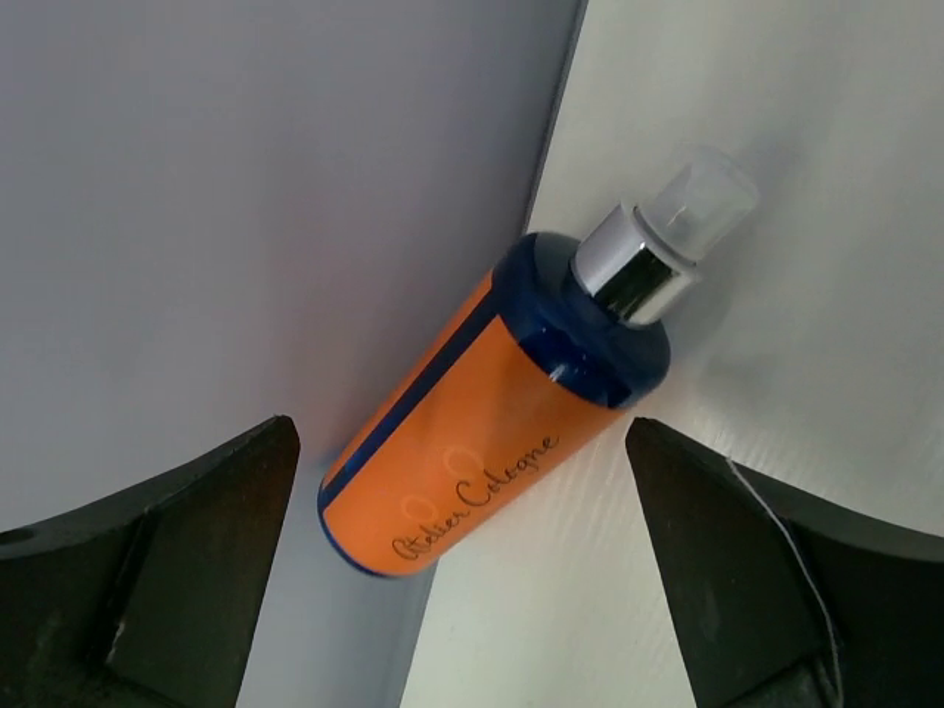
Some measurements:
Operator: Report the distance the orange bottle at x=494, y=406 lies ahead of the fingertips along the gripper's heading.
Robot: 0.8 centimetres
